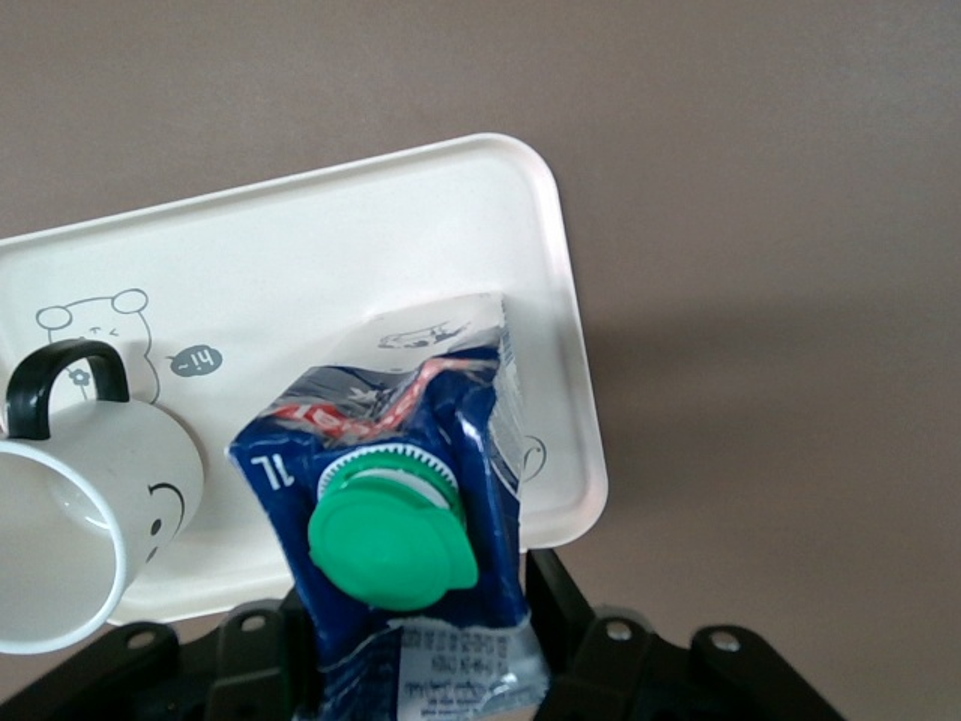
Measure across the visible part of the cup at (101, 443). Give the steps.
Real size: about 12.6 cm
Edge pixels: (101, 343), (101, 624)
Apparent size = 624 - 343 = 281 px
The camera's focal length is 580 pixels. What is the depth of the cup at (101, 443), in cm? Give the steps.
Depth = focal length * real size / apparent size = 580 * 12.6 / 281 = 26.0 cm
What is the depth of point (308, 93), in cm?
28.2
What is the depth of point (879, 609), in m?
0.35
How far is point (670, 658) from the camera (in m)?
0.11
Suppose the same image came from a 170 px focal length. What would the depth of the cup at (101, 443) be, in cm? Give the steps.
Depth = focal length * real size / apparent size = 170 * 12.6 / 281 = 7.6 cm
